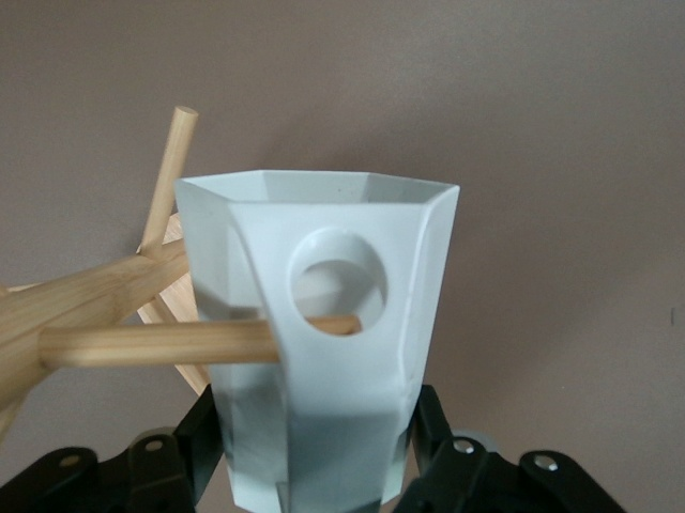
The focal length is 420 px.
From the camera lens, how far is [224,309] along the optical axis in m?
0.123

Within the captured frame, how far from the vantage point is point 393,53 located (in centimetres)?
36.0

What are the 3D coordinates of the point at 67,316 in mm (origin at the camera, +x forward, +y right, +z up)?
(116, -78, -16)

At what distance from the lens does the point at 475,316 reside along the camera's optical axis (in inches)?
15.80

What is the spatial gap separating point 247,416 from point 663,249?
0.473 meters

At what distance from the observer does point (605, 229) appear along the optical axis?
41.6 cm

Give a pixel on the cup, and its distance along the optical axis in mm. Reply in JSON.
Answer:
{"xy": [344, 426], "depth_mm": 126}

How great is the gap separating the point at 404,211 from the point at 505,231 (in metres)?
0.318

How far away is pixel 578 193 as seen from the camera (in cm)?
40.6

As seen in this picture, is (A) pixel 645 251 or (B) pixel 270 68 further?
(A) pixel 645 251

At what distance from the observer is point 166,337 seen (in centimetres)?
9.3

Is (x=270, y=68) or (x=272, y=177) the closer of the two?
(x=272, y=177)

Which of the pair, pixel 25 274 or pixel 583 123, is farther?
pixel 583 123

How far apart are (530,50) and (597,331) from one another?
0.945 feet

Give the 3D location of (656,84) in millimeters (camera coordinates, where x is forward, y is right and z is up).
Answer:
(408, 308, 175)

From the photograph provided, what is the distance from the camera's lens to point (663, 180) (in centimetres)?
42.2

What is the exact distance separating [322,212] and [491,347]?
0.349 meters

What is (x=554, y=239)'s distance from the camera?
407 mm
